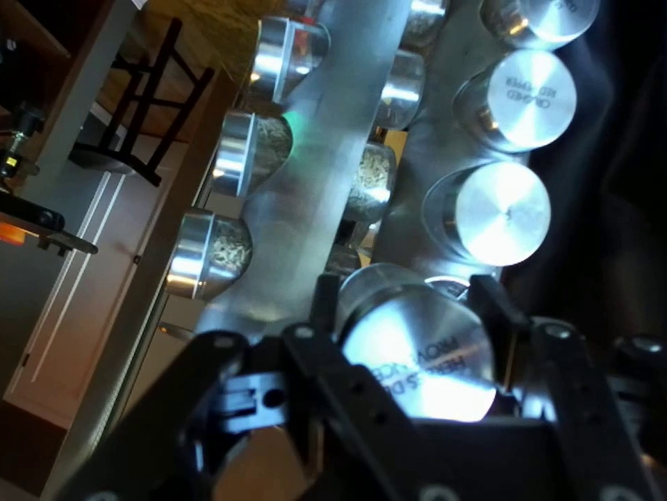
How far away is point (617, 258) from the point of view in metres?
0.363

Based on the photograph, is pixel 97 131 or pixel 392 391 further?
pixel 97 131

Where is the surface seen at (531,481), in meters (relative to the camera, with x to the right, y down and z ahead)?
(0.032, 0.037, 0.083)

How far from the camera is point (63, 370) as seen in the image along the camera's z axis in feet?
11.410

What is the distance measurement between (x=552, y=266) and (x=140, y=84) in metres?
2.754

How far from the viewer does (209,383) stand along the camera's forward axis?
10.2 cm

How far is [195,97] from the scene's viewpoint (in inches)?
108.62

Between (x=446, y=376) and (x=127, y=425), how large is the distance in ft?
0.278

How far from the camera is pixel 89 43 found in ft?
6.692

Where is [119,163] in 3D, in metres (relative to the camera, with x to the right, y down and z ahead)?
(-0.976, -0.394, 2.277)

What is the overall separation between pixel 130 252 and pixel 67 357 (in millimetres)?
853

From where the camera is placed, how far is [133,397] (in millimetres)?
796

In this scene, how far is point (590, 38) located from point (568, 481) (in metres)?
0.370

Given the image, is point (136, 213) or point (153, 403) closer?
point (153, 403)

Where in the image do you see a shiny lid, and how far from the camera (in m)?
(432,354), 0.142 m

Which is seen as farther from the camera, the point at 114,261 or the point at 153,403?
the point at 114,261

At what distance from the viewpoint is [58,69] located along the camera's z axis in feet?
6.681

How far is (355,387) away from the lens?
0.316ft
